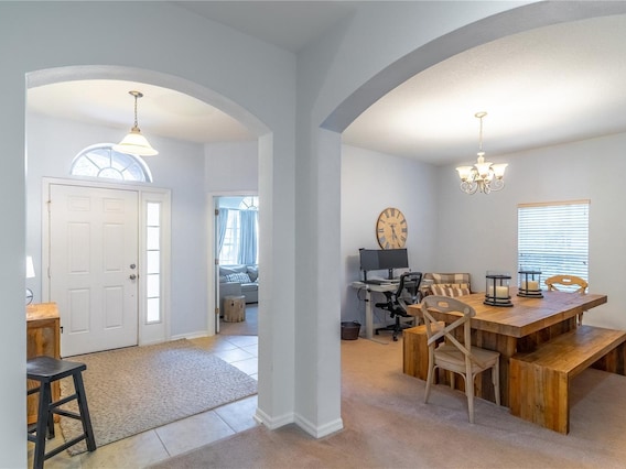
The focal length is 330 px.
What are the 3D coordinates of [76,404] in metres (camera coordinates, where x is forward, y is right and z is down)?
(2.91, -2.03, 1.47)

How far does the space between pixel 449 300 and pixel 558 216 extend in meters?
3.40

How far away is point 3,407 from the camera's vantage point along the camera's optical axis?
1524 mm

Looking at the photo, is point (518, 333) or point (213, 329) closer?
point (518, 333)

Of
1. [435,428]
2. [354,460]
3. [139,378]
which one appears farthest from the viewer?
[139,378]

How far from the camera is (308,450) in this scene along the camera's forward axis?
2.17 metres

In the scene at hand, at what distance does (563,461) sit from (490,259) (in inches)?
152

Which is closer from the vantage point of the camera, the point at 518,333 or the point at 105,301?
the point at 518,333

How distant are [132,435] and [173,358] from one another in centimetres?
159

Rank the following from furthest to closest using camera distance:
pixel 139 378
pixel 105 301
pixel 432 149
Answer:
pixel 432 149 → pixel 105 301 → pixel 139 378

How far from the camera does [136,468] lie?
207 centimetres

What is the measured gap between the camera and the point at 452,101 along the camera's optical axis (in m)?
3.27

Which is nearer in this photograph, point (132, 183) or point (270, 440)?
point (270, 440)

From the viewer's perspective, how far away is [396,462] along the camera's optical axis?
6.76 ft

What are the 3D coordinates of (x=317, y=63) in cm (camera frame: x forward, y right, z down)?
(239, 4, -123)

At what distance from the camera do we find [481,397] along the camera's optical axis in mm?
2971

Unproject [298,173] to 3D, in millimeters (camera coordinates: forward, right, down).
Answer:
(2537, -111, -464)

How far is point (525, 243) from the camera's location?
5143mm

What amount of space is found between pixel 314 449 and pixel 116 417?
1.61 m

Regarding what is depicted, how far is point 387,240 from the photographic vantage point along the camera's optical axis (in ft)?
17.7

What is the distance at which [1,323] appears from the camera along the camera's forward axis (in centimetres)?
152

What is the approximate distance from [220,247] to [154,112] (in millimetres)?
5526

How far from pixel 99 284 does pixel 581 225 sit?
21.2 ft
